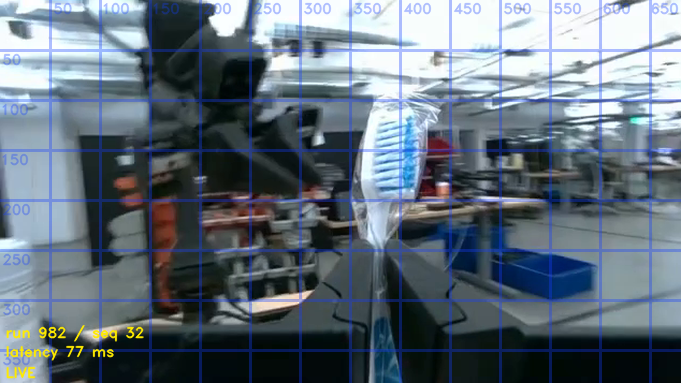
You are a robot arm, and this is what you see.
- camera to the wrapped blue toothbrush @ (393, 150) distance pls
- 0.11m
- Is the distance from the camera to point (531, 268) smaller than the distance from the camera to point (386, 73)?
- yes
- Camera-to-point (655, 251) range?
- 3.44m
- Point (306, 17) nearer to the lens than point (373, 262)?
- no
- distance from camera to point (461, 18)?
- 4.08m
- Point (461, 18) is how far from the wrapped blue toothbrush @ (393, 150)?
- 4.67m
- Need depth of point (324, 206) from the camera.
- 2.24m
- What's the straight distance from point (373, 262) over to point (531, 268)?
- 3.05m
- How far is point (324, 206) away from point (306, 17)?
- 2.53m
